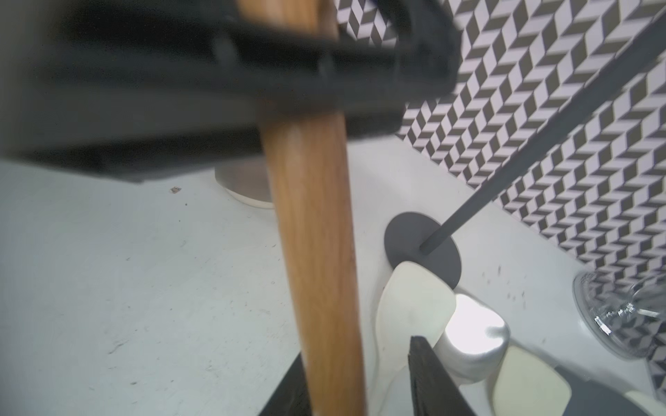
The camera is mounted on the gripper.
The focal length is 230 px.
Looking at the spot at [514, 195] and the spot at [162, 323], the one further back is the spot at [514, 195].
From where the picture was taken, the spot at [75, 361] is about 20.4 cm away.
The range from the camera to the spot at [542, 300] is 42.4 cm.
